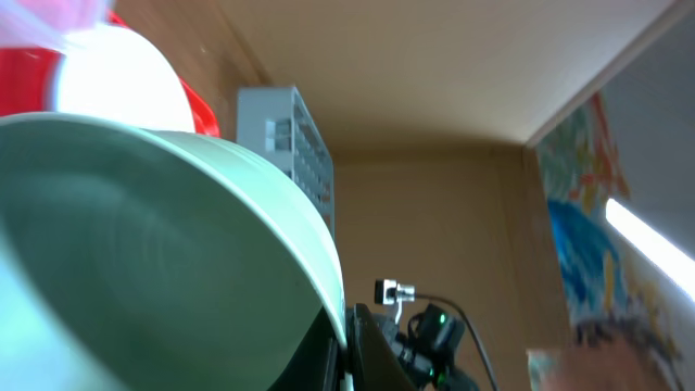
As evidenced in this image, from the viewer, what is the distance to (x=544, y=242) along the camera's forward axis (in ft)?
3.603

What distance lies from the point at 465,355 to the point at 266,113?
899 mm

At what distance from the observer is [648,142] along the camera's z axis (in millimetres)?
2356

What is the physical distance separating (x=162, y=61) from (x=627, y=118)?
3.060 m

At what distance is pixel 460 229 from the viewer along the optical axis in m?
1.146

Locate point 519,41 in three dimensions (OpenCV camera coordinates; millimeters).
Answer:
(328, -296, 668)

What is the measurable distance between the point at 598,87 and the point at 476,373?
2.723ft

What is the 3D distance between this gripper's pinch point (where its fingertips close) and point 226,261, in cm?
5.6

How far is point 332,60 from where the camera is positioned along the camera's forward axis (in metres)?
0.713

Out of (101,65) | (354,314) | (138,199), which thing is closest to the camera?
(354,314)

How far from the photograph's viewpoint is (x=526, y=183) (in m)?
1.152

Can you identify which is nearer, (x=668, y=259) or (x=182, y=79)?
(x=182, y=79)

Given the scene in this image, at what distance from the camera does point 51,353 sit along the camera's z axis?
110 millimetres

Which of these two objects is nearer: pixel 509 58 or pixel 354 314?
pixel 354 314

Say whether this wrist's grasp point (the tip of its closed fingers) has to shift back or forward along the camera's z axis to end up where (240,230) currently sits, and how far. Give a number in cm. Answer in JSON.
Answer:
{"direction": "forward", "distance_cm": 2.6}

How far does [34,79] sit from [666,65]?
9.993 feet

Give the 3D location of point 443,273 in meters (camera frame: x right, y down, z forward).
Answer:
(0.303, 0.242, 1.118)

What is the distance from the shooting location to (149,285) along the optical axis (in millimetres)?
131

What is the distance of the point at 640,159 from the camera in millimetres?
2416

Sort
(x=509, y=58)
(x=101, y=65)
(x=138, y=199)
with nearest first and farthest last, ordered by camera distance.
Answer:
(x=138, y=199), (x=101, y=65), (x=509, y=58)

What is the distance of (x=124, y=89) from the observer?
1.106 ft

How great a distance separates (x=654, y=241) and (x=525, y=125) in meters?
2.077

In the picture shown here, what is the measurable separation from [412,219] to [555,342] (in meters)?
0.551

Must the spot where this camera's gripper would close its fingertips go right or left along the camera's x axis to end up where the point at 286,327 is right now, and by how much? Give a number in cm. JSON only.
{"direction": "left", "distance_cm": 2.2}

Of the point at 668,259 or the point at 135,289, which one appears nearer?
the point at 135,289

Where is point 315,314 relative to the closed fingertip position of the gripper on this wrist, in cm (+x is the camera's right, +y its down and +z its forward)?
(-1.0, 0.7, 2.7)

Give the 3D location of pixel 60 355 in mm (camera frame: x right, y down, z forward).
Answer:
(-92, 51, 112)
